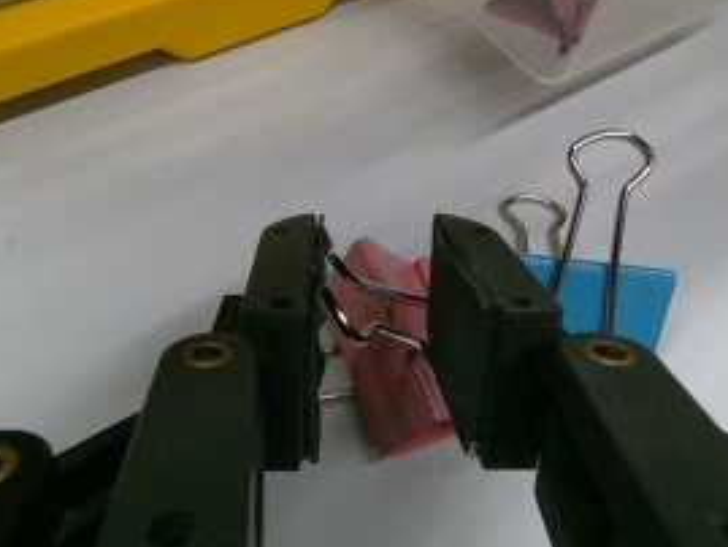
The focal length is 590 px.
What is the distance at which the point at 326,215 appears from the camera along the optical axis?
151 millimetres

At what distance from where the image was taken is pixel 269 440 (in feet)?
0.266

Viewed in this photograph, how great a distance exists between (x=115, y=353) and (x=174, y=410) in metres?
0.068

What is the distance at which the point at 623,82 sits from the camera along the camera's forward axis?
0.649ft

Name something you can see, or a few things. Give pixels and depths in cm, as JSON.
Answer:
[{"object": "pink binder clip", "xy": [391, 375], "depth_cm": 11.5}]

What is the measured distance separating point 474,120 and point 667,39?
93 millimetres

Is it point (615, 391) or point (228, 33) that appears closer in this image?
point (615, 391)

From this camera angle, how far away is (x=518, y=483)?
123 mm

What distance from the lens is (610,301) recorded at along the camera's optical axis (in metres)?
0.130

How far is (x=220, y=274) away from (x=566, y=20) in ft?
0.337

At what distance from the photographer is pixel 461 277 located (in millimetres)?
87

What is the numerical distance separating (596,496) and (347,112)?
0.426ft

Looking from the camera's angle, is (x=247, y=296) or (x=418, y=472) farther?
(x=418, y=472)

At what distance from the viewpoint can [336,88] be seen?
0.176 m

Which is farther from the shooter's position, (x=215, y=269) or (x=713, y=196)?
(x=713, y=196)

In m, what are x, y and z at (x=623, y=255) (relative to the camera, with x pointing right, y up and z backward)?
(0.069, 0.005, -0.159)

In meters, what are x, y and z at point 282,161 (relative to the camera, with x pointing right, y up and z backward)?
(-0.022, 0.030, -0.158)

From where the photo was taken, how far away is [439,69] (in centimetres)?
18.7
